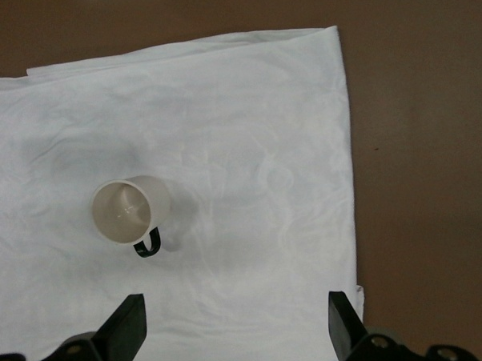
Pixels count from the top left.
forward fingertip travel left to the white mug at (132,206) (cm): 34
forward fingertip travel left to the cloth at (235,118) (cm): 35
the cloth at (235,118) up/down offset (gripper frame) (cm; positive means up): +13
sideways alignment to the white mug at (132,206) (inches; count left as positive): +7
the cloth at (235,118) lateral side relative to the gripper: left
